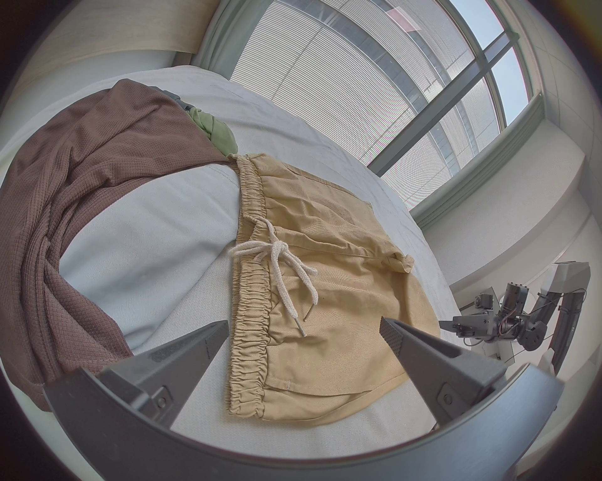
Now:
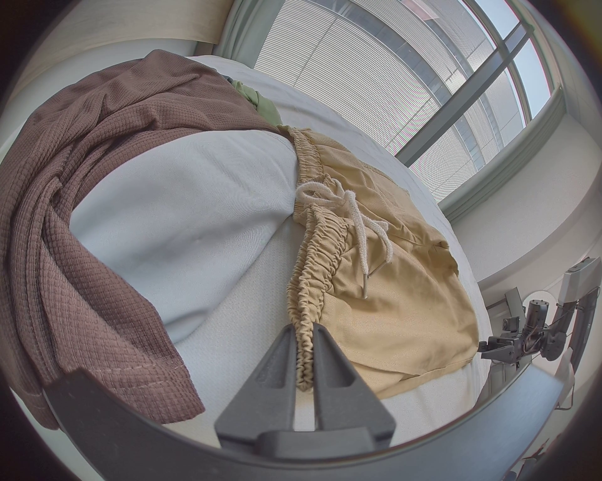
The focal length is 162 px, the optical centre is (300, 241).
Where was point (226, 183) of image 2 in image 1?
[164, 228]
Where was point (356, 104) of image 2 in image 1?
[329, 116]
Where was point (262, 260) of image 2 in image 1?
[199, 286]
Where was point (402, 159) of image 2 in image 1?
[375, 167]
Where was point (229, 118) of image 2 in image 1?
[174, 160]
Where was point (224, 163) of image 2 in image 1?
[163, 211]
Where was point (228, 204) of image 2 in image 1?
[166, 246]
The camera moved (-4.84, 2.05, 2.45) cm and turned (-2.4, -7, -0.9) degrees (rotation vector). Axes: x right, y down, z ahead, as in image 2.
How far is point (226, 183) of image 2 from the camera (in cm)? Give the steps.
In image 1: (164, 228)
Lens distortion: too large to triangulate
Depth by eye ≈ 9.4 cm
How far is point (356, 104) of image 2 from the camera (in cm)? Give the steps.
In image 1: (329, 116)
Lens distortion: too large to triangulate
Depth by eye ≈ 89.3 cm
